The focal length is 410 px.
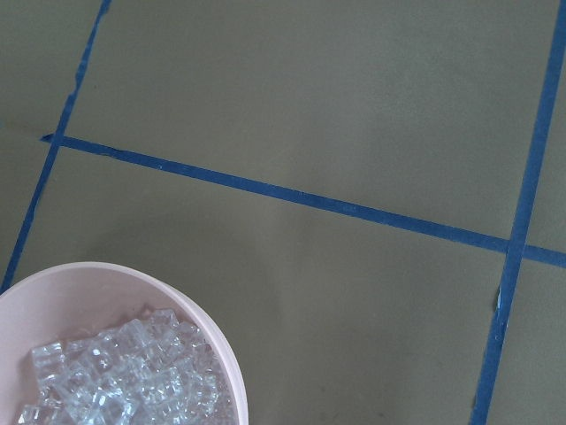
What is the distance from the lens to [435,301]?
29.9 centimetres

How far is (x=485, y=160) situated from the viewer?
0.308m

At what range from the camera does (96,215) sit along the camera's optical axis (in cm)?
36.5

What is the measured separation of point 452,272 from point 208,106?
0.242 meters

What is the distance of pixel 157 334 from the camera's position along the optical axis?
0.982ft

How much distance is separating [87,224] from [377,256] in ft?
0.830

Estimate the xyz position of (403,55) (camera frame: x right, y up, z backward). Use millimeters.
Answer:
(98, 127, -334)

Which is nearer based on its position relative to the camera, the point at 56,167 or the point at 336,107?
the point at 336,107

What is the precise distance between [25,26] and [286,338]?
1.341 feet

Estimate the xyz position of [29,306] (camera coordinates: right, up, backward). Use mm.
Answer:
(-172, -65, -276)

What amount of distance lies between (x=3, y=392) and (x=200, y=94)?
27.7 centimetres

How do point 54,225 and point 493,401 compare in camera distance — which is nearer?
point 493,401

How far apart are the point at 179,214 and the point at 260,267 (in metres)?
0.085

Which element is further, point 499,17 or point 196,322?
point 499,17

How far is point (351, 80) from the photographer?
33.9 cm

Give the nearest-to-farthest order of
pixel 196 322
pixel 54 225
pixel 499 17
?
pixel 196 322 < pixel 499 17 < pixel 54 225

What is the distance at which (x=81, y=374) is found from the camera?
29.2 centimetres

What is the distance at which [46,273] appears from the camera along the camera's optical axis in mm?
255

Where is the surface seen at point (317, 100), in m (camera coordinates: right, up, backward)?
(0.028, 0.093, -0.342)

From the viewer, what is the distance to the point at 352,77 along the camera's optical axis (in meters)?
0.340

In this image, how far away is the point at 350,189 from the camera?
0.325m

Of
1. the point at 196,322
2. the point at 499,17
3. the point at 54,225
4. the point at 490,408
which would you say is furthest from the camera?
the point at 54,225

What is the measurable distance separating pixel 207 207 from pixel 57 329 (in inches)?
5.76
